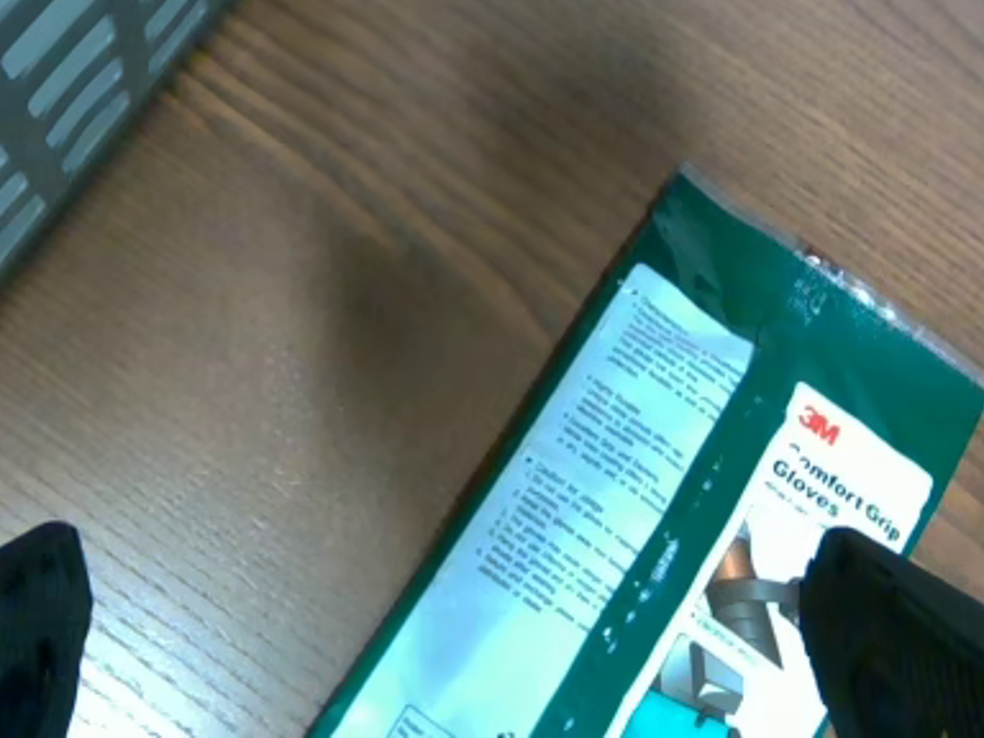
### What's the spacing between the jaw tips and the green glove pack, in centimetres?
21.3

